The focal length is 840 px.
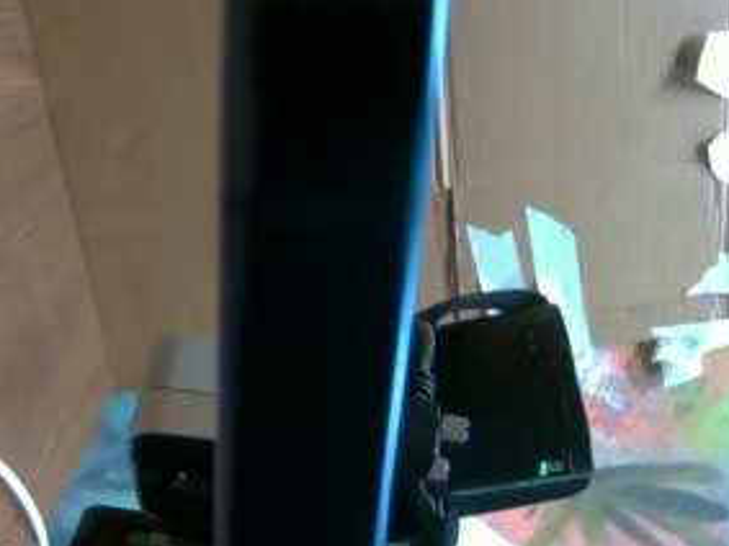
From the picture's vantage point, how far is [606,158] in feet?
3.232

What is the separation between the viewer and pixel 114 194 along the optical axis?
0.968 metres

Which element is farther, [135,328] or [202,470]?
[135,328]

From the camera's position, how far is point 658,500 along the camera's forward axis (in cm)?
117.0

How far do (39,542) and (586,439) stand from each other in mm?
643

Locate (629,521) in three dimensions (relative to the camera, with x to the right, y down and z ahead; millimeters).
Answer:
(354, 339, 1177)

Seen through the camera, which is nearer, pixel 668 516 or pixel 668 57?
pixel 668 57

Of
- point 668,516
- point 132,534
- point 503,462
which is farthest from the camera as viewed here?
point 668,516

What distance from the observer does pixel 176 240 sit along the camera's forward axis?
998 millimetres

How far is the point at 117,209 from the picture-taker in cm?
97.5

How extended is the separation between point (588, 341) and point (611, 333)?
29 millimetres

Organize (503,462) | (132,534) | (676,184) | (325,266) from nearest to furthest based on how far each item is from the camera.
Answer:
(325,266) → (132,534) → (503,462) → (676,184)

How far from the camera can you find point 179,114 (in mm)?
944

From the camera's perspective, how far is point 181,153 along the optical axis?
960 mm

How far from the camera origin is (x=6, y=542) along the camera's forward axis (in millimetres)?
684

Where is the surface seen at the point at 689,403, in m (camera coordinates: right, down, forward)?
(0.405, 0.167, 1.119)

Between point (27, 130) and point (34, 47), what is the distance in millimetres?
109

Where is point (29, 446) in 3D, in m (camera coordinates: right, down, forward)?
(-0.320, 0.166, 0.757)

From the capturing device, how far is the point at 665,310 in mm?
1065

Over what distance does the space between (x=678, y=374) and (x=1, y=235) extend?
82.3 cm

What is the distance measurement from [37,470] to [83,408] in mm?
156

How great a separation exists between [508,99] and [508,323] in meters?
0.715

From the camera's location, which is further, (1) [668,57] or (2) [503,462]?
(1) [668,57]
